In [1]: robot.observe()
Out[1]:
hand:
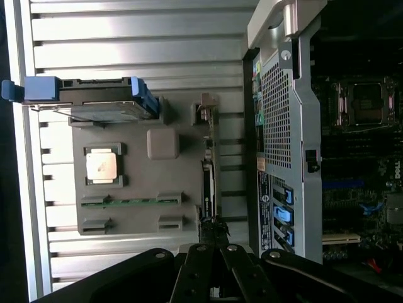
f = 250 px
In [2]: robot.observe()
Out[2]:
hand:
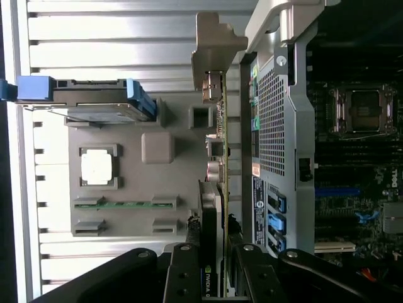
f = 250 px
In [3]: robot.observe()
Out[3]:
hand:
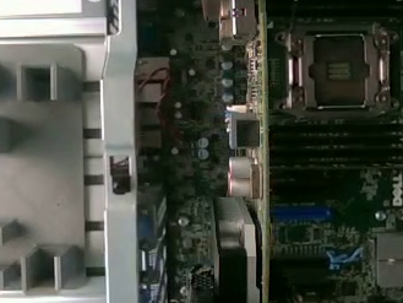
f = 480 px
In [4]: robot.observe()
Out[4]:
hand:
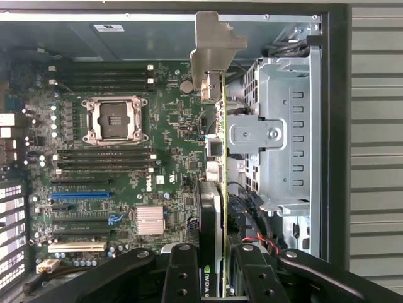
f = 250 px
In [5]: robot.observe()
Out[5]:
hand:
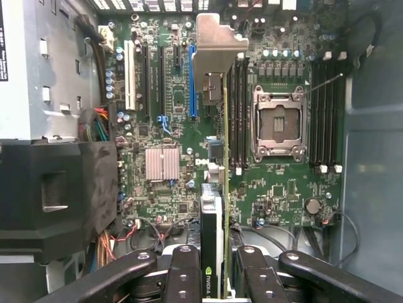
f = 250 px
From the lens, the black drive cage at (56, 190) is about 20.5 centimetres away.
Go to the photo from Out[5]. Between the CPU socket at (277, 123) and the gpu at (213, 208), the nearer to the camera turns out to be the gpu.
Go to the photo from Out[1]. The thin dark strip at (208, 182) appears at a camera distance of 29.9 centimetres.
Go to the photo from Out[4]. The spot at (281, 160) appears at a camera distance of 32.0 centimetres.
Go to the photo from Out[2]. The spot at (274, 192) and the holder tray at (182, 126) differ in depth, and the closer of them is the spot at (274, 192).
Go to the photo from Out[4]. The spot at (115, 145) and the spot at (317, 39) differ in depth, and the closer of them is the spot at (317, 39).
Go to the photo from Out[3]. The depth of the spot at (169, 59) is 36.6 centimetres.
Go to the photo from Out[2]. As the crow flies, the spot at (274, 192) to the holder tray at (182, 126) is 16.7 centimetres.
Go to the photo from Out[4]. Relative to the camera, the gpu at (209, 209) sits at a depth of 13.0 centimetres.
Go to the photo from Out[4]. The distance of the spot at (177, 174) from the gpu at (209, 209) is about 27.0 centimetres.
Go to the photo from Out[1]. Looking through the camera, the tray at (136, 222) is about 37.6 centimetres away.
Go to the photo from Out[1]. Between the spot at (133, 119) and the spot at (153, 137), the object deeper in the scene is the spot at (133, 119).
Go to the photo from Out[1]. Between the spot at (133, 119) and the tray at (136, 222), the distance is 15.6 centimetres.
